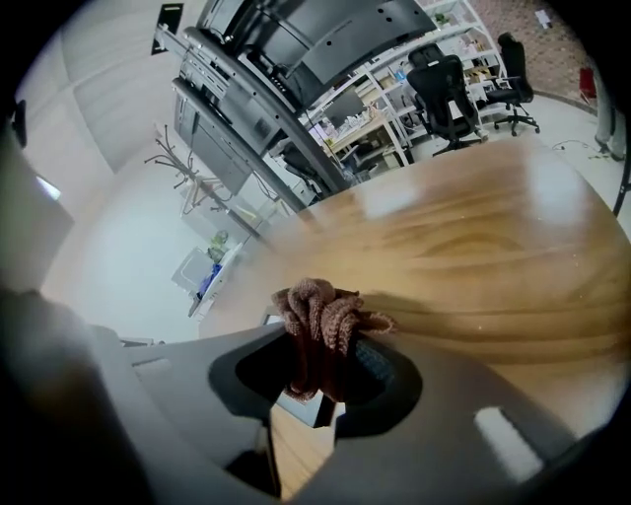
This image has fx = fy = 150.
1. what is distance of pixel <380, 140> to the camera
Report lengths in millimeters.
2233 mm
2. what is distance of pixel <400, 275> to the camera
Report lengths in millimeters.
138 mm
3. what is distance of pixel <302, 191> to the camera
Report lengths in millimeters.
2425 mm
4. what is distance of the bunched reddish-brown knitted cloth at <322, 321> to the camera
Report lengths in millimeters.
88 mm
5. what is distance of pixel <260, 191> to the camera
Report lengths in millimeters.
2110 mm
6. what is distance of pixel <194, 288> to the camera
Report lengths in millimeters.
881 mm
